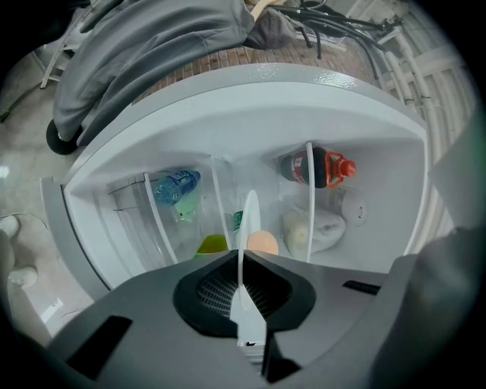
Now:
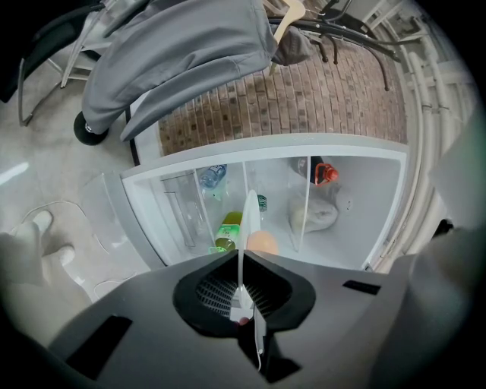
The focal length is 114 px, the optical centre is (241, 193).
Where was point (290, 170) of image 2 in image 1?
[280, 178]
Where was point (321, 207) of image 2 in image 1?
[325, 219]
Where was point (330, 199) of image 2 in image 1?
[334, 209]
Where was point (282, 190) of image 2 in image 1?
[272, 203]
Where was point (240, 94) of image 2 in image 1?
hidden
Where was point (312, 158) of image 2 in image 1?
[313, 148]
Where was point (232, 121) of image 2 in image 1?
hidden
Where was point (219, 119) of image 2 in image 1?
hidden
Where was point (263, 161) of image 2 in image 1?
[246, 169]
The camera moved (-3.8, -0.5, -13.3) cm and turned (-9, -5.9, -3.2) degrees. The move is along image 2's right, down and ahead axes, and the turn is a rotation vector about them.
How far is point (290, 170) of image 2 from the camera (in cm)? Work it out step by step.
Match in image 1: (280, 178)
Lens distortion: small
Corrected for the turn = (280, 178) rotated by (9, 5.9, 3.2) degrees = (297, 161)
Disparity in y = 161 − 170 = -9 px, too small to triangulate
Estimated depth ≈ 59.6 cm
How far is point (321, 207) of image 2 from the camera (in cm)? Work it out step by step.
Match in image 1: (325, 219)
Lens distortion: too large to triangulate
Estimated depth ≈ 46.9 cm
